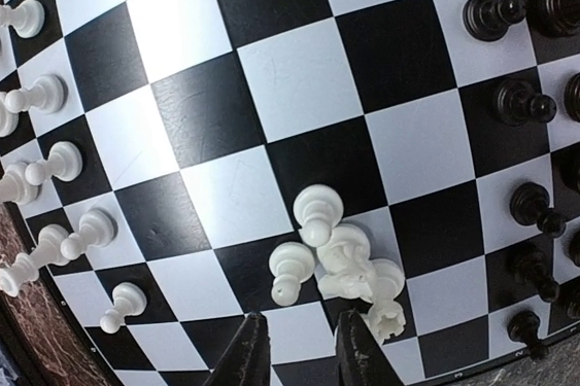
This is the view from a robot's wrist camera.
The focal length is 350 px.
What would it take, sideways and vertically, for the arm to point at the ninth white pawn @ 28,18?
[1] left by 10.6 centimeters, then down by 8.9 centimeters
[2] left by 10.6 centimeters, then up by 8.9 centimeters
[3] right by 10.6 centimeters, then down by 8.9 centimeters
[4] right by 10.6 centimeters, then up by 8.9 centimeters
=> [2]
How far must I push the gripper forward so the fingertips line up with the ninth white pawn @ 28,18?
[1] 1.2 centimeters
[2] 5.0 centimeters
[3] 10.5 centimeters
[4] 2.4 centimeters
=> [2]
